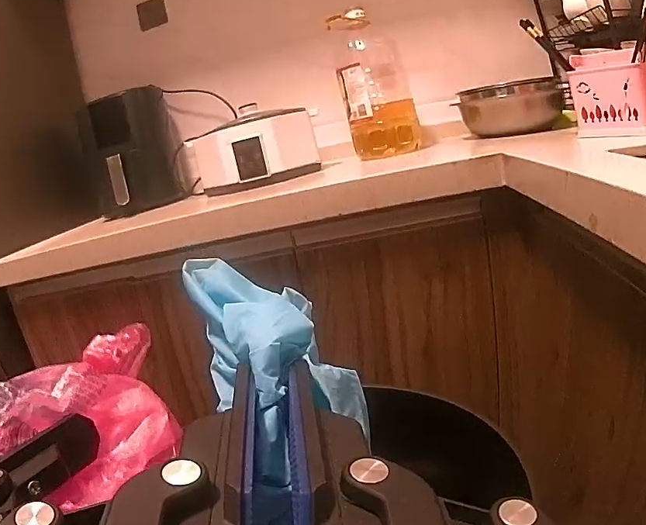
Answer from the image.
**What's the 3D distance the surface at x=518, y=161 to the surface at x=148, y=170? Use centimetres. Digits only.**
83

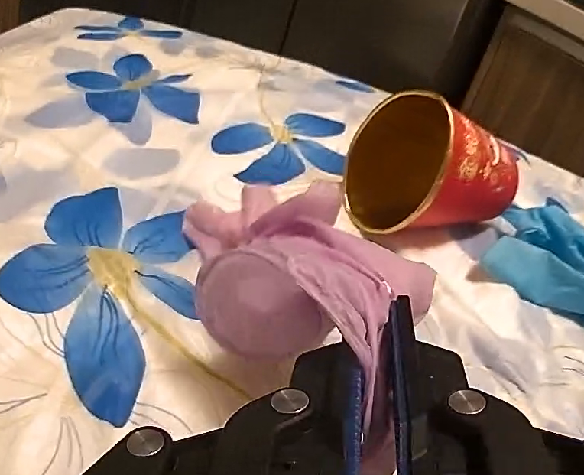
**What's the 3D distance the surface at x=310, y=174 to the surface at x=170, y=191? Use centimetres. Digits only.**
9

